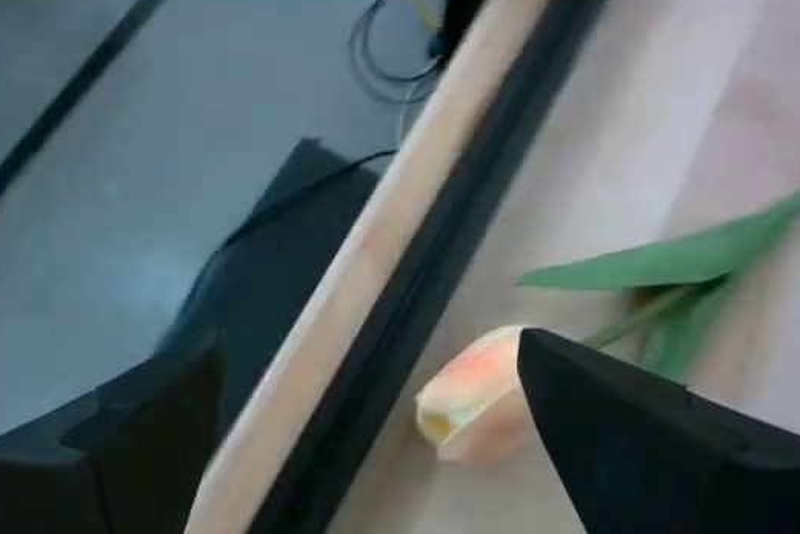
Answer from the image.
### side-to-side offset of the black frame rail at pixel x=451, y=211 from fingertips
right: 0.030 m

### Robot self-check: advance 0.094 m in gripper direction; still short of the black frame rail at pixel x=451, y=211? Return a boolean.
false

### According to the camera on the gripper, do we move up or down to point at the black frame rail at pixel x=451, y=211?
up

